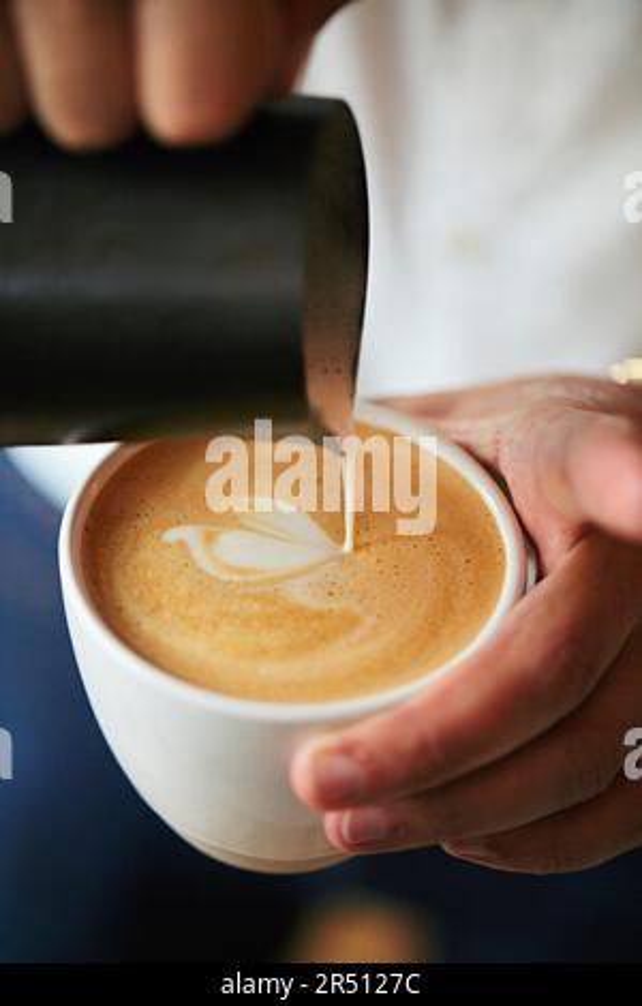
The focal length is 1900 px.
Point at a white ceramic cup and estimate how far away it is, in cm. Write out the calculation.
Pixel: (227, 733)
Endpoints: (133, 780), (510, 510)
Size in the image = sqrt((510 - 133)^2 + (780 - 510)^2) = 464 px
Real size ≈ 9.7 cm
Distance = focal length * real size / size in the image = 1900 * 9.7 / 464 = 39.7 cm
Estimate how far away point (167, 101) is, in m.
0.302
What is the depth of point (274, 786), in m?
0.391
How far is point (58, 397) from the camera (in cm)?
33.8
